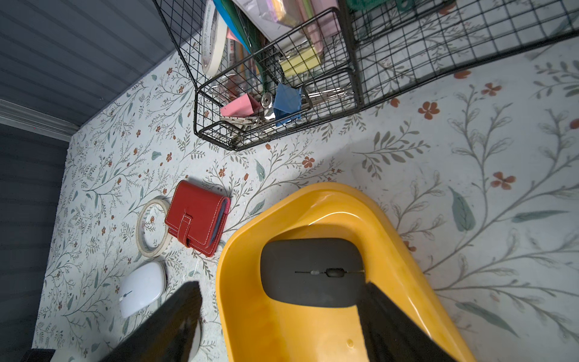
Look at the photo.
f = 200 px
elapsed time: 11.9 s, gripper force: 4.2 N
Is the spot at <61, 301> further away from the camera than the black mouse located at <310, 272>?
=> yes
is the spot at <340, 122> nearer to camera compared to the spot at <473, 269>
=> no
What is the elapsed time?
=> The elapsed time is 11.9 s.
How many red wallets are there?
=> There is one red wallet.
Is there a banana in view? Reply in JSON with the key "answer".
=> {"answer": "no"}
How far do you reckon the spot at <340, 122> is from the black mouse located at <310, 272>? Round it. Don't use digits.
=> fifteen centimetres
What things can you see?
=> I can see a yellow tray, a dark computer mouse, a white mouse, a red wallet, a roll of tape and a black wire basket of stationery on a floral cloth.
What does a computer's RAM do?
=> RAM temporarily holds the data and programs that the computer is currently using.
